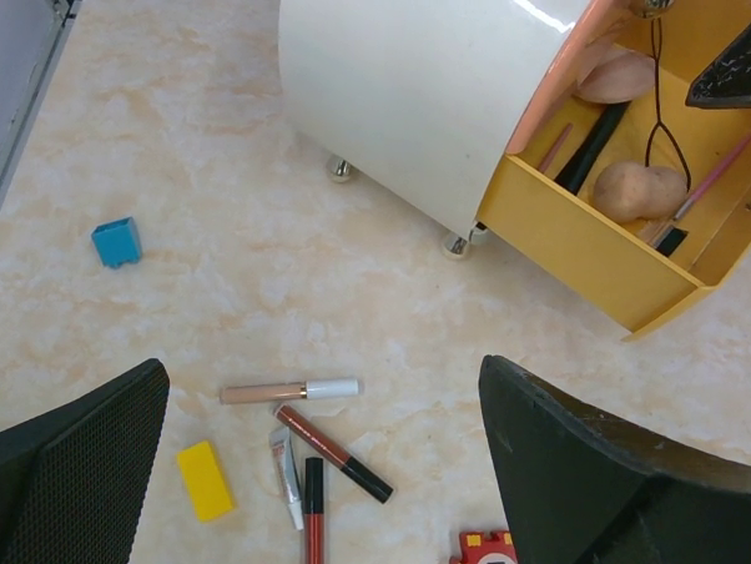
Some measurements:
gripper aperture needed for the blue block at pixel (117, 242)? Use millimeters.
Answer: Probably around 35 millimeters.
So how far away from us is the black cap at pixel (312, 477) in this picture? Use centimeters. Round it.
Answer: It's 38 centimeters away.
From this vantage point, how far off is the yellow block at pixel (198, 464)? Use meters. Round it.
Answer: That's 0.37 meters.
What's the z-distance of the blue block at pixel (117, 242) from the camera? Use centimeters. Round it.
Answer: Somewhere near 45 centimeters.
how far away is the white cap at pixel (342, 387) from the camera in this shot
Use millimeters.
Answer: The camera is 408 millimeters from the white cap at pixel (342, 387).
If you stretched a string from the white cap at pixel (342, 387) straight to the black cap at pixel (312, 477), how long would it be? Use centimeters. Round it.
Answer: About 7 centimeters.
